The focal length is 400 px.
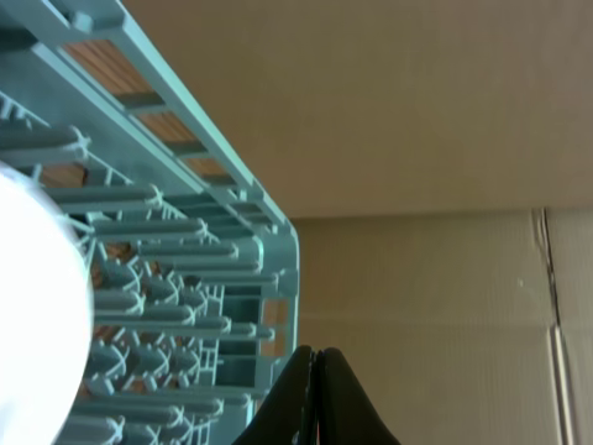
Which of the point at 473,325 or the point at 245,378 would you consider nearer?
the point at 245,378

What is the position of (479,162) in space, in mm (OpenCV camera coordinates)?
(236, -77, 501)

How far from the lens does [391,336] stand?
0.665 metres

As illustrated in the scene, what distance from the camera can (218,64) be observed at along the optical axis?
0.337 m

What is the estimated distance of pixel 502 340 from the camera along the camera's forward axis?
0.620 m

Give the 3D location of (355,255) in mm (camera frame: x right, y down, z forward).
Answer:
(108, 59, 727)

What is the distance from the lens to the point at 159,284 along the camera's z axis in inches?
12.87

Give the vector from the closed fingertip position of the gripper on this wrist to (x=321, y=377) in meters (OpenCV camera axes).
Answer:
(0.000, -0.005, -0.018)

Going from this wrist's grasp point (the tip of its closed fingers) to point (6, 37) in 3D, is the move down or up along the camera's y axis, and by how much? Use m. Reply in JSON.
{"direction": "up", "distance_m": 0.114}

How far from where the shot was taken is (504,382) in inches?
23.58

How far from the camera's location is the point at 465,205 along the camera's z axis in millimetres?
650

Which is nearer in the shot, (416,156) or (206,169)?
(206,169)

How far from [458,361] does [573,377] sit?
0.165 meters

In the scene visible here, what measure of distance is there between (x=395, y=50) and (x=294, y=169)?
24.6 centimetres

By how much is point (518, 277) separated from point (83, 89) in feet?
2.189

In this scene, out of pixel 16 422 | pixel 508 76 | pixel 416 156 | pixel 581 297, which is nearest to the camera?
pixel 16 422

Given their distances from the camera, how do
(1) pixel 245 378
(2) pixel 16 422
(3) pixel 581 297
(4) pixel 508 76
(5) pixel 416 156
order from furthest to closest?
(3) pixel 581 297 → (5) pixel 416 156 → (1) pixel 245 378 → (4) pixel 508 76 → (2) pixel 16 422

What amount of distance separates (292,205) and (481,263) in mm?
336

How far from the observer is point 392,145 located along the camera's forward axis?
1.521ft

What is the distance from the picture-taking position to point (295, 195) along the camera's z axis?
0.625 m

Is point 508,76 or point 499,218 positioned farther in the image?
point 499,218

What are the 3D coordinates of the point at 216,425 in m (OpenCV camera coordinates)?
(-0.074, 0.190, 0.378)

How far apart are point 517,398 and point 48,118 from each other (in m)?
0.676

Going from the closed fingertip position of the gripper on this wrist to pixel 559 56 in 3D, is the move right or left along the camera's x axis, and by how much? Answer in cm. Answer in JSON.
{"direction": "right", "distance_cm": 21.3}

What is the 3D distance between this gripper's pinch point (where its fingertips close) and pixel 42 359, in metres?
0.090

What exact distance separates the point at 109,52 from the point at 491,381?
65.5 cm

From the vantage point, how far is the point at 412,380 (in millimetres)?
634
